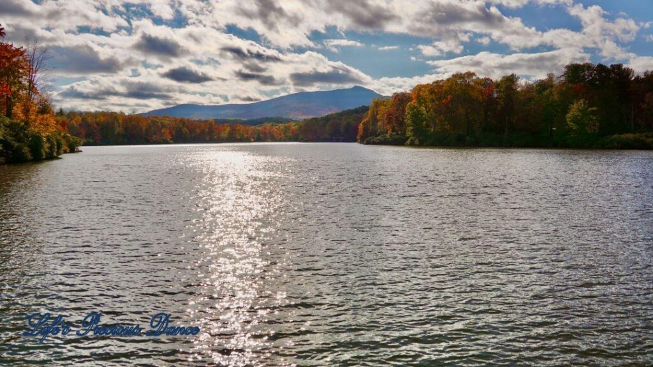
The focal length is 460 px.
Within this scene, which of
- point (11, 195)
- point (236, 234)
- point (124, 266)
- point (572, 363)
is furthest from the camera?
point (11, 195)

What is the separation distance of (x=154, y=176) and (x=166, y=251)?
39737 mm

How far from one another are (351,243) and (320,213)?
8443 mm

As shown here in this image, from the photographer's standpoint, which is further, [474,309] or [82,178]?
[82,178]

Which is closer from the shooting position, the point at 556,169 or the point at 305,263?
the point at 305,263

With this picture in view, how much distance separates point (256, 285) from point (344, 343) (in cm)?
522

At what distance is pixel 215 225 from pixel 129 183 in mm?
26750

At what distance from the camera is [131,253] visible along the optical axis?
19.5 metres

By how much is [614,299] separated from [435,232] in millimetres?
10445

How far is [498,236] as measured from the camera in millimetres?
23016

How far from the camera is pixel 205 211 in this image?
102ft

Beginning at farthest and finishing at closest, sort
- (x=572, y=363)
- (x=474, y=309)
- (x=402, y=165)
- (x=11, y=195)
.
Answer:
(x=402, y=165) > (x=11, y=195) > (x=474, y=309) > (x=572, y=363)

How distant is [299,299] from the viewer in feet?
46.6

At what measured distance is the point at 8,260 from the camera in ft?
60.6

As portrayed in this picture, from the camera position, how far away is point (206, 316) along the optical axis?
42.1 ft

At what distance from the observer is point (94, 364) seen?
33.5ft

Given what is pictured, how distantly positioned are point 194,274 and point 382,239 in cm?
954

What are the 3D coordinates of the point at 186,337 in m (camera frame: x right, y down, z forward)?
(-3.53, 3.88, 11.52)

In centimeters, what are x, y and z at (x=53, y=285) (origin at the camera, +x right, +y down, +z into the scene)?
(-925, 345, 1549)

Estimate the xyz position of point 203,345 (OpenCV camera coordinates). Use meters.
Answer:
(-2.98, 3.93, 11.09)

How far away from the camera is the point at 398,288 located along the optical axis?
15234 millimetres

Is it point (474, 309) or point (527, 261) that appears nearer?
point (474, 309)

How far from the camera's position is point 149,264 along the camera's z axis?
59.0ft
